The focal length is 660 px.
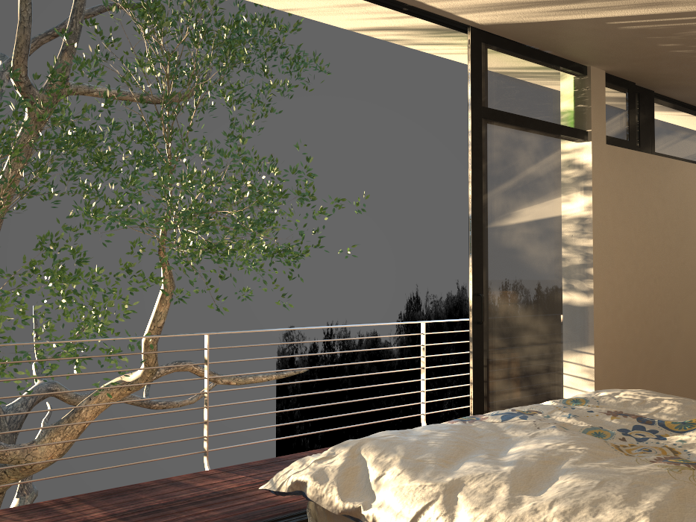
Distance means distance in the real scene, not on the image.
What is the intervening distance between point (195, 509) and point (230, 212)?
4.39 m

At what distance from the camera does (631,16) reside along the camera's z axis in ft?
10.3

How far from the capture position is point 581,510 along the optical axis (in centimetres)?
137

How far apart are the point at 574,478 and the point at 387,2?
8.54 ft

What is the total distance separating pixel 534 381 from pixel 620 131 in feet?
6.19

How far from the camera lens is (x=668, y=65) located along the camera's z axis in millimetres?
3995

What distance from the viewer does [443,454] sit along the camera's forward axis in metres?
1.81

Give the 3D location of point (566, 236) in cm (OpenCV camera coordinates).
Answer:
(138, -16, 408)

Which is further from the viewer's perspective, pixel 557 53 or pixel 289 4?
pixel 557 53

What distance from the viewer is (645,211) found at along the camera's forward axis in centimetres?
456

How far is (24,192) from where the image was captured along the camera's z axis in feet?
22.3

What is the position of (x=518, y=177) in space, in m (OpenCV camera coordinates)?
(1.00, -0.49, 3.83)

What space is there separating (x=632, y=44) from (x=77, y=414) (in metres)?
8.81

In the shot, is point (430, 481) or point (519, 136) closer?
point (430, 481)

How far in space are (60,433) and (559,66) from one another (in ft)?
28.0

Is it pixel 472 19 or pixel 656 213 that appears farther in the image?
pixel 656 213

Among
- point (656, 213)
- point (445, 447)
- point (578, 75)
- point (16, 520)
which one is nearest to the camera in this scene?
point (445, 447)

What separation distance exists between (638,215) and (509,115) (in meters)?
1.42

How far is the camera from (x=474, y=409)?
3.57 meters

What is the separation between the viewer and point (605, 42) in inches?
143

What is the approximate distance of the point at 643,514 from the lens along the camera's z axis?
129cm

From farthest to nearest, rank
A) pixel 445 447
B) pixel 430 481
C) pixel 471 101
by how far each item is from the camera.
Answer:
pixel 471 101
pixel 445 447
pixel 430 481

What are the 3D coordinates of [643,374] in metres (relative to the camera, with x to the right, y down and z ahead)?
(2.07, 0.80, 4.50)
